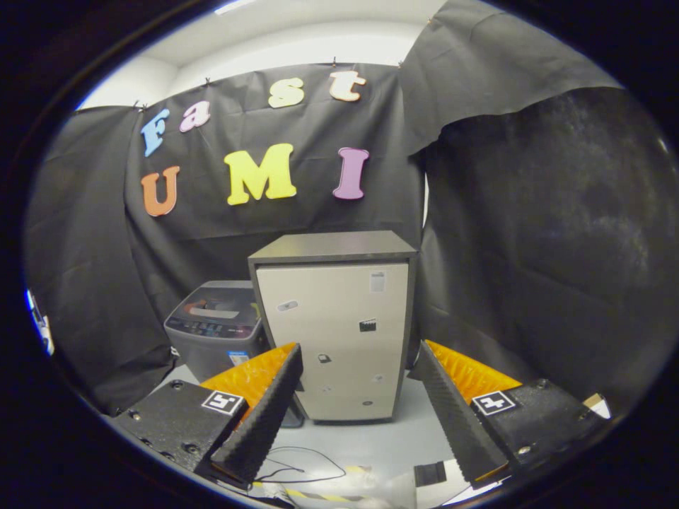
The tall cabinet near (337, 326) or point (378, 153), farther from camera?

point (378, 153)

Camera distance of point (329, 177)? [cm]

91.6

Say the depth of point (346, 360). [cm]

39.1

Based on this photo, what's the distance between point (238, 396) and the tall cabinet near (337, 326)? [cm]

31.9

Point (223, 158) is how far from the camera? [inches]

34.0

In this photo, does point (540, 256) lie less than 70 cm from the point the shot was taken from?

yes

